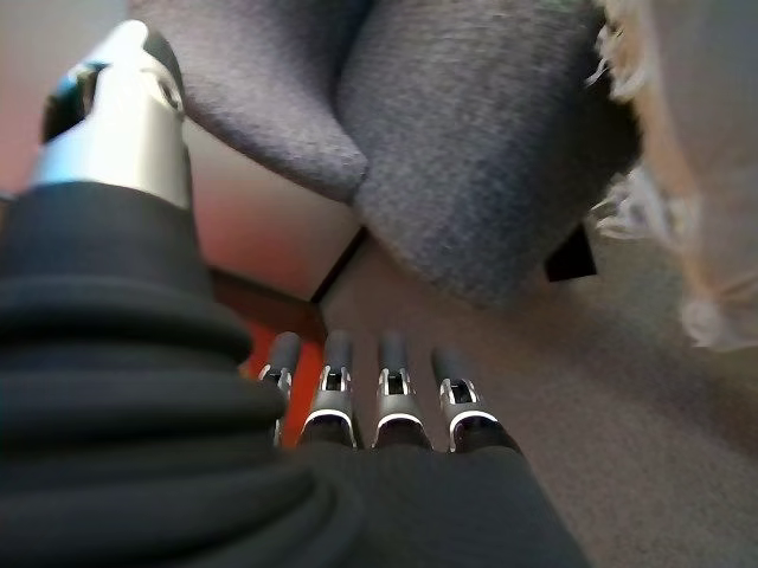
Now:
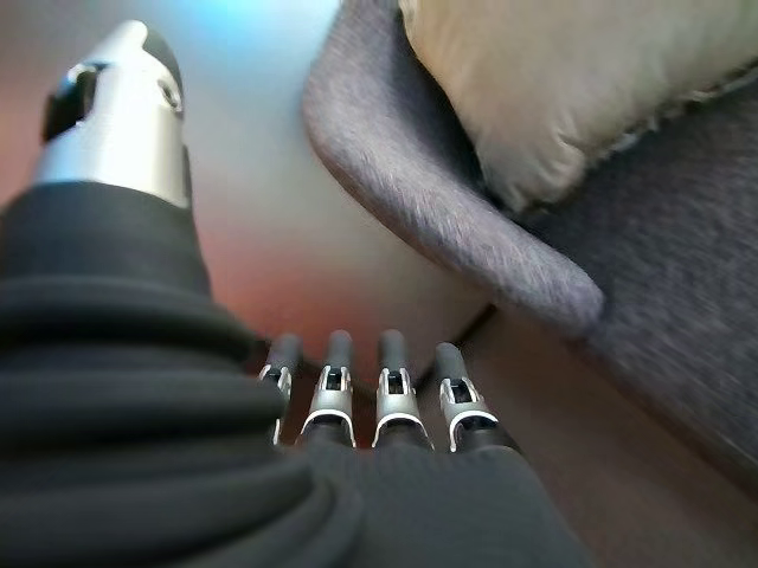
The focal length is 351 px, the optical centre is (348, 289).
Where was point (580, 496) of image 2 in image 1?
[388, 317]
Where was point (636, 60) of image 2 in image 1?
out of view
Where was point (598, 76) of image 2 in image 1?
out of view
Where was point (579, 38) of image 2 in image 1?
out of view
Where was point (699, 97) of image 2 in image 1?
out of view
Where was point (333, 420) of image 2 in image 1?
on the gripper
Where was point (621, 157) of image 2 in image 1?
out of view
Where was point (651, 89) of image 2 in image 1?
out of view
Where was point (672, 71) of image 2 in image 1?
out of view
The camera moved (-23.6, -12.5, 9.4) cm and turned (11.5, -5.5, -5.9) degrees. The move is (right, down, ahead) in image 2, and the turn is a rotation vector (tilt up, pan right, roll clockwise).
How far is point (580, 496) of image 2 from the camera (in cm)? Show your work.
Match in image 1: (388, 317)
Lens distortion: small
With the camera's turn undone = (388, 317) rotated by (-11.5, 5.5, 5.9) degrees = (418, 397)
Parallax in x = 418 - 580 = -162 px
Pixels from centre = 418 - 348 = 70 px
Depth = (focal length · move right - pixels from centre · move ahead) / parallax = (351 · (-23.6) - 70 · 9.4) / (-162) = (-8283.6 - 658) / (-162) = -8941.6 / (-162) = 55.2 cm
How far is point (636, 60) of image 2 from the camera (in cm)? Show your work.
Match in image 1: out of view, so can't triangulate
Estimated depth ≈ 34.4 cm
